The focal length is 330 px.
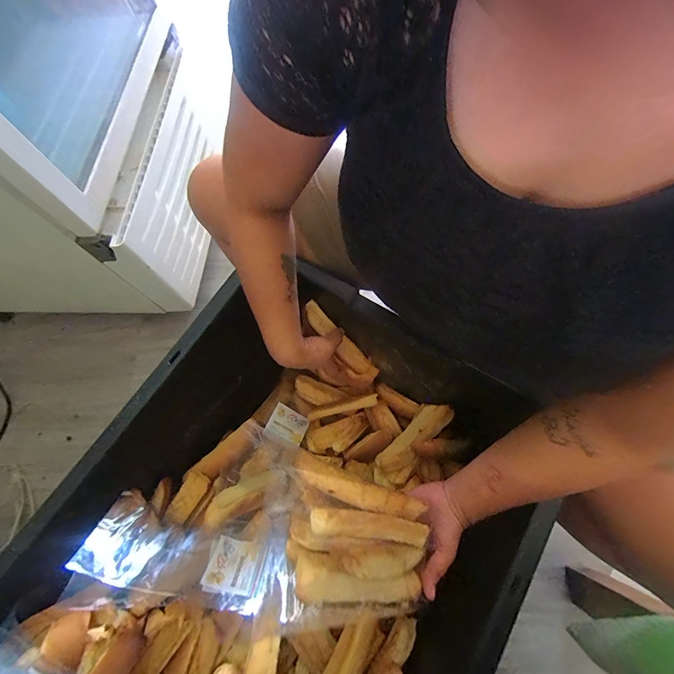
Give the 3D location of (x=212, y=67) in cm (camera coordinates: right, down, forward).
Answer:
(-32.3, -69.7, 85.9)

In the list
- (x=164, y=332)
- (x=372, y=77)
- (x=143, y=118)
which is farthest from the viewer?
(x=164, y=332)

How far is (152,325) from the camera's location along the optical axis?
2.806 ft

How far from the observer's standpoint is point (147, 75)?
68.4 centimetres

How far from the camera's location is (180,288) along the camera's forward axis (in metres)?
0.767

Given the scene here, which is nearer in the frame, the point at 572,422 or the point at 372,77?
the point at 372,77

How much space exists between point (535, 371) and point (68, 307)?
3.075 ft

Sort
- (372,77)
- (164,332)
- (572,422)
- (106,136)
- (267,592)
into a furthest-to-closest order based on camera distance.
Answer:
1. (164,332)
2. (106,136)
3. (267,592)
4. (572,422)
5. (372,77)

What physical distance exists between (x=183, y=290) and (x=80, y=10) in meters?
0.733

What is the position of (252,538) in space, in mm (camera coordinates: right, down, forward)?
(-130, 311, 511)

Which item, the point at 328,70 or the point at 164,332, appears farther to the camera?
the point at 164,332

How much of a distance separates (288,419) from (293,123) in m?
0.488

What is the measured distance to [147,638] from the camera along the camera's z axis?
359mm

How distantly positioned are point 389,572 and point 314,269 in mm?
354

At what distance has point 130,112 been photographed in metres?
0.630

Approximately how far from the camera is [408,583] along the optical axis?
0.336 meters

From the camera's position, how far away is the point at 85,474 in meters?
0.394

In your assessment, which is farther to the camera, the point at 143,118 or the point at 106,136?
the point at 143,118

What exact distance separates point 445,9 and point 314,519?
0.352 metres

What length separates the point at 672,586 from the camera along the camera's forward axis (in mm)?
316

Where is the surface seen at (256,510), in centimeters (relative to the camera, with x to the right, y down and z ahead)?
(-12.7, 27.2, 52.2)

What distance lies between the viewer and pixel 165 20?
0.742 metres
